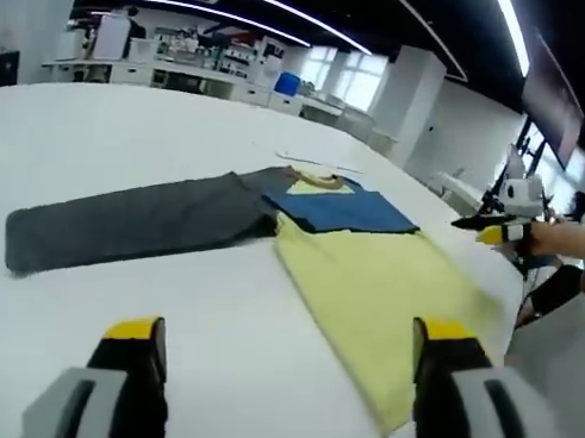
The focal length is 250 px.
Next, the distance between the spot at pixel column 334, row 282 and the spot at pixel column 358, row 425. Report lengths in centimetres. I'd say 15.3 cm.
The spot at pixel column 224, row 426 from the spot at pixel column 232, row 374, distance (centimetres)? The distance is about 4.0 cm.
The spot at pixel column 334, row 282 farther than the spot at pixel column 224, row 426 by (centimetres)? 15.2 cm, approximately.
How do the spot at pixel column 358, row 425 and the spot at pixel column 212, row 207 compare, which is closer to the camera? It's the spot at pixel column 358, row 425.
What's the depth to the spot at pixel column 261, row 211 (centimetres)? Close to 31.7 cm.
Can you estimate how far the spot at pixel column 212, row 207 is from the spot at pixel column 261, row 211 (centimetres)? I get 6.2 cm.
Is the spot at pixel column 76, row 242 in excess of 9.5 cm from the lens? Yes.
